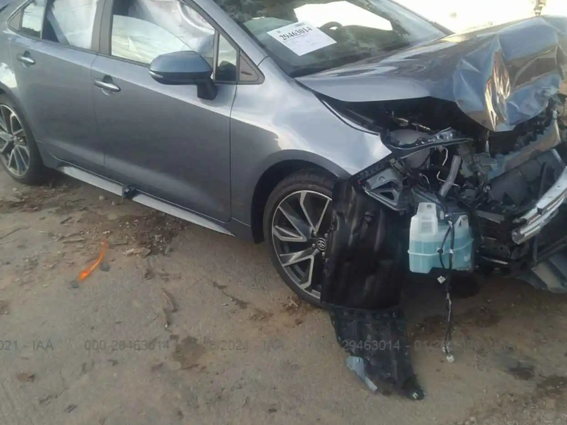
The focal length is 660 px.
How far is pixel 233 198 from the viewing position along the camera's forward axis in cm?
366

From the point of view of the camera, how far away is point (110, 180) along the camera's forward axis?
4.42 meters

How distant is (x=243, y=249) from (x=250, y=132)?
42.0 inches

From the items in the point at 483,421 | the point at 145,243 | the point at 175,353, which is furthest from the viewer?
the point at 145,243

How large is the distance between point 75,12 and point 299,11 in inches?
64.0

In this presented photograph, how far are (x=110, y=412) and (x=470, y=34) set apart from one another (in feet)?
9.46

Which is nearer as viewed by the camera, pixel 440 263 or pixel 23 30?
pixel 440 263

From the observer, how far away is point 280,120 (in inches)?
130

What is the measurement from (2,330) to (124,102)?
1.46 meters

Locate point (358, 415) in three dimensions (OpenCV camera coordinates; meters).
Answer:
(0.32, 0.86, 2.83)

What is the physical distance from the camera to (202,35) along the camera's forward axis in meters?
3.70

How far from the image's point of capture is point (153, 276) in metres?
3.99

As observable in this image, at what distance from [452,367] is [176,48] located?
231 centimetres

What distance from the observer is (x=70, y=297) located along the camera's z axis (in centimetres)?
382

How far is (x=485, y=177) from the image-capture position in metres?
3.08

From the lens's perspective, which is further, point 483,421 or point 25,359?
point 25,359

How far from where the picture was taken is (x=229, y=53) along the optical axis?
3563mm

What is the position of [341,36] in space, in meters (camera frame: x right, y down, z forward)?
(0.35, -1.06, 3.90)

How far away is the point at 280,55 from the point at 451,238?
135cm

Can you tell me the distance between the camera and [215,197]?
3748mm

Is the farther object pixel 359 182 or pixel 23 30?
pixel 23 30

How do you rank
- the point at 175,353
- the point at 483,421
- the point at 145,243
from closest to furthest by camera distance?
the point at 483,421, the point at 175,353, the point at 145,243

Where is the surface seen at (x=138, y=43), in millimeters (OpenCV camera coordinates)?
(-889, -1037, 4025)
